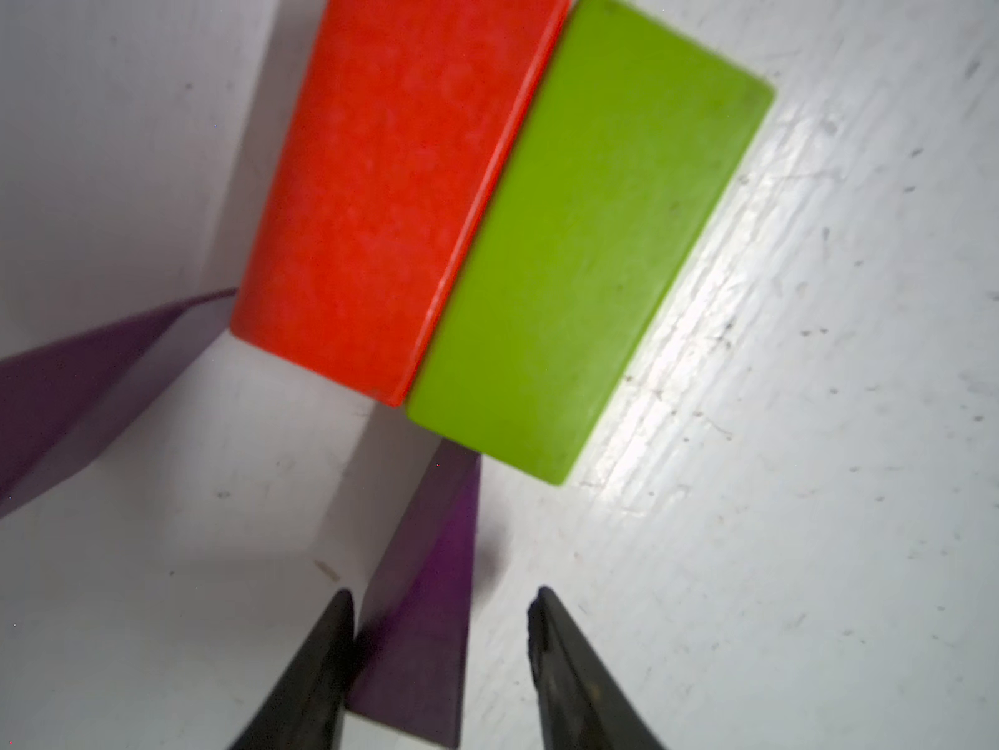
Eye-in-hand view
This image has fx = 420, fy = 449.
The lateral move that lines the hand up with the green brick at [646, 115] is 2.7 cm right.
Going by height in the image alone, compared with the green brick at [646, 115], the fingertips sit lower.
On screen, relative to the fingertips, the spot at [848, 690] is lower.
